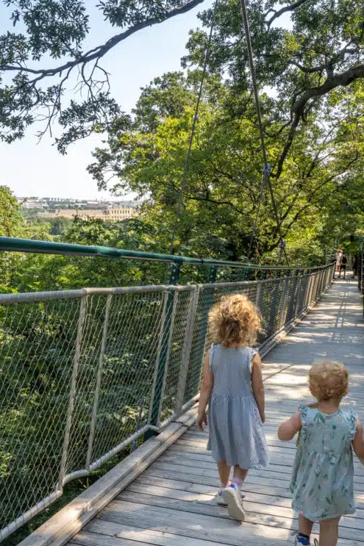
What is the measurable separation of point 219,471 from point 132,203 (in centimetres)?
2438

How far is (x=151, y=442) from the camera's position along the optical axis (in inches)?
158

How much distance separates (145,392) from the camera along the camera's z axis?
408 cm

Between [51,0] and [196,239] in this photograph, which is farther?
[196,239]

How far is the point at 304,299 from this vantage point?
1738 cm

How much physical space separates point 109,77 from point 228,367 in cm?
1056

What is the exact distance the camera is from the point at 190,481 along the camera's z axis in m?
3.54

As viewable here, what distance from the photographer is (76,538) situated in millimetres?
2697

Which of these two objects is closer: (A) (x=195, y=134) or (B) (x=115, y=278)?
(B) (x=115, y=278)

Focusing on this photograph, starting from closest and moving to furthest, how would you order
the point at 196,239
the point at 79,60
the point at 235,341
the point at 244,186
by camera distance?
1. the point at 235,341
2. the point at 79,60
3. the point at 196,239
4. the point at 244,186

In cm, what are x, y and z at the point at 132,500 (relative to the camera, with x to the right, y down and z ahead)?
(-27, 123, 318)

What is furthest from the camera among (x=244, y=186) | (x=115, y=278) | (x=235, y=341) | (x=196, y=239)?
(x=244, y=186)

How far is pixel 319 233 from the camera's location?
26875mm

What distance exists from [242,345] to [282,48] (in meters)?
11.6

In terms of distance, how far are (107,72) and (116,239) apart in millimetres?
3643

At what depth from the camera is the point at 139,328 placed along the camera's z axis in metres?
3.83

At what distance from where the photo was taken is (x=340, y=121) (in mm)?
21582

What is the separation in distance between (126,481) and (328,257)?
34.1 meters

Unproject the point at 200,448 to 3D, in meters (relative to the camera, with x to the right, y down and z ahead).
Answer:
(0.13, 1.26, 4.21)

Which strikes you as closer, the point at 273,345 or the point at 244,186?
the point at 273,345

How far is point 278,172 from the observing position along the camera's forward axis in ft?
52.8

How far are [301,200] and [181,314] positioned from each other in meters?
16.7

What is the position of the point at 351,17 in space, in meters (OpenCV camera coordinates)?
(4.14, -6.23, 14.71)
